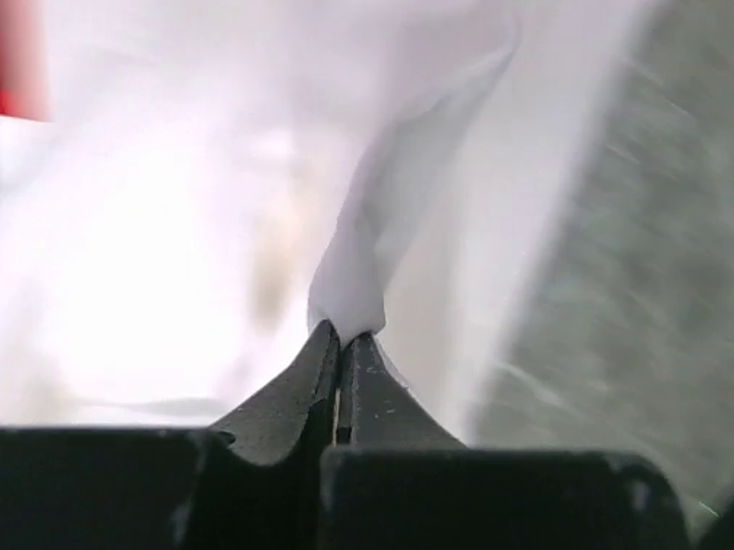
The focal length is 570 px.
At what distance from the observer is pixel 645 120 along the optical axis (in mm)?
216

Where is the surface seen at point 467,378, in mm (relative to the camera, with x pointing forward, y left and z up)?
(284, -50, -51)

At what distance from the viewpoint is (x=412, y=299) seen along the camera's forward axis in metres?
0.262

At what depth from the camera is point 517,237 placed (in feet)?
0.799

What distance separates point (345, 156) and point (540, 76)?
0.080 m

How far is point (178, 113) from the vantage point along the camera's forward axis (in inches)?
8.86

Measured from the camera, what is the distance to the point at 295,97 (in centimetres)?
21.9

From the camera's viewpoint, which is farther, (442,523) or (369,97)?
(369,97)

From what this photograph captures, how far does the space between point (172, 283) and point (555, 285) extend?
0.175m

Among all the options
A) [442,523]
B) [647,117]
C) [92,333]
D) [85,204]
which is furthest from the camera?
[92,333]

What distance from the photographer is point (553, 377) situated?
0.919 ft

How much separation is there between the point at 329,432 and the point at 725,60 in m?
0.209

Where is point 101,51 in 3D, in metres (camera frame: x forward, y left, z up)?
(0.215, 0.101, 0.085)

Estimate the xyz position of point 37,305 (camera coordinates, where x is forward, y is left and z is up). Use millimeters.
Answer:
(276, 160, -15)

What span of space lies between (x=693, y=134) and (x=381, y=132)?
12.1 cm

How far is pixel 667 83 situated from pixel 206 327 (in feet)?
0.732

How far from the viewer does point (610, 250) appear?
0.802 ft

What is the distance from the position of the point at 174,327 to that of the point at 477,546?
26.7 cm

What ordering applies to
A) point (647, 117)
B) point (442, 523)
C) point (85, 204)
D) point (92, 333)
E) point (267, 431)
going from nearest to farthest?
point (442, 523) < point (267, 431) < point (647, 117) < point (85, 204) < point (92, 333)

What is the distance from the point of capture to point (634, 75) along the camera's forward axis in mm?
208

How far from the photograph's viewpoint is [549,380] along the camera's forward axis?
0.923ft

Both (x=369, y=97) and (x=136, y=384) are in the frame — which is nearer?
(x=369, y=97)

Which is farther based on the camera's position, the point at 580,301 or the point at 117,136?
the point at 580,301
